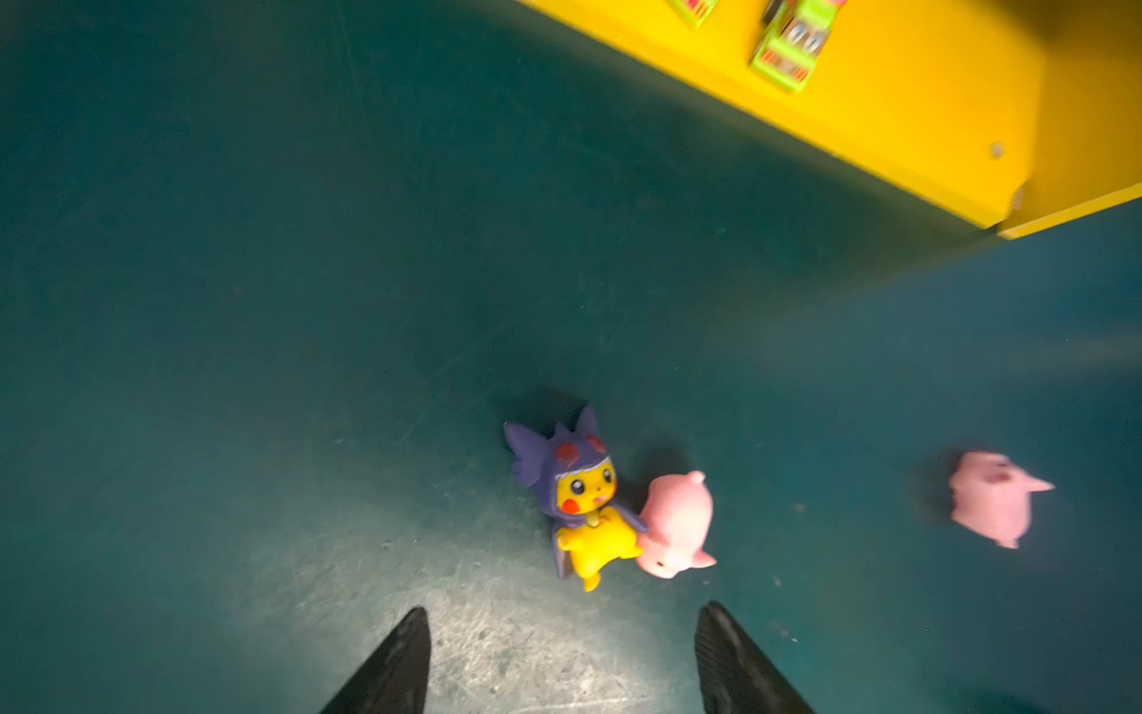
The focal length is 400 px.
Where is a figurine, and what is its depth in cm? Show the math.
Position in the image: (565, 467)
Edges: (542, 510), (616, 478)
Size in the image = √((616 - 542)² + (510 - 478)²) = 81 px
Real size ≈ 3.3 cm
Distance = focal length · real size / size in the image = 400 · 3.3 / 81 = 16.3 cm
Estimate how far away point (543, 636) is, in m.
0.186
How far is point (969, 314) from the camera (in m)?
0.248
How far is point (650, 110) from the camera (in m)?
0.206
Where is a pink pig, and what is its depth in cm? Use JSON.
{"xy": [680, 504], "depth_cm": 17.8}
